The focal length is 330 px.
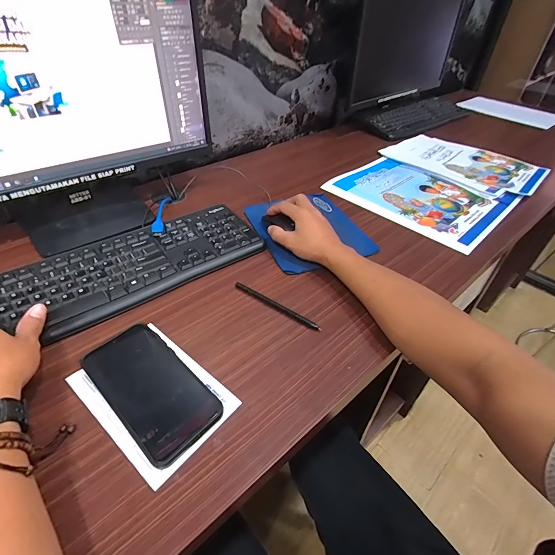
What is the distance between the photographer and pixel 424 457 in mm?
1065

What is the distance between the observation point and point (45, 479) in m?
0.293

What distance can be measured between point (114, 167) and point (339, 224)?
1.352ft

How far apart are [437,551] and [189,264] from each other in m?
0.535

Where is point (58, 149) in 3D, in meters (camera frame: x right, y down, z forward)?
(-0.332, -0.193, 0.501)

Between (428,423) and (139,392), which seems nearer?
(139,392)

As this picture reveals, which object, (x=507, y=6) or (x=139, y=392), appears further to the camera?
(x=507, y=6)

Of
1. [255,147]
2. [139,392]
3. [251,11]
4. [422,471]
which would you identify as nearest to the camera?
[139,392]

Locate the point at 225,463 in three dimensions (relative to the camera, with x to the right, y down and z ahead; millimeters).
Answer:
(-48, 172, 306)

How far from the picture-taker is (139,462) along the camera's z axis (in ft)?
0.994

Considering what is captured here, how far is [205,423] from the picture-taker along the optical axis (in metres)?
0.326

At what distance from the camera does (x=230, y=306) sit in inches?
17.97

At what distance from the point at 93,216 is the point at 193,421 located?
1.441 ft

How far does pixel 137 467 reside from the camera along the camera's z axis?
0.983 feet

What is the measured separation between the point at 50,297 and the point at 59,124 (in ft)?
0.854

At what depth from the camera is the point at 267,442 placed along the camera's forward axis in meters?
0.321

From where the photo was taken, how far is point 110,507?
27.8 centimetres

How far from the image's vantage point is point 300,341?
1.356ft

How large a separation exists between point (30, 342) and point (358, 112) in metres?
1.022

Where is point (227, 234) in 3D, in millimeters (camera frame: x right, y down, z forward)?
(-82, -72, 545)

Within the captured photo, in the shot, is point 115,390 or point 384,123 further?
point 384,123

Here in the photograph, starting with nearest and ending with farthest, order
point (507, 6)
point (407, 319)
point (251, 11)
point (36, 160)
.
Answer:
point (407, 319) → point (36, 160) → point (251, 11) → point (507, 6)
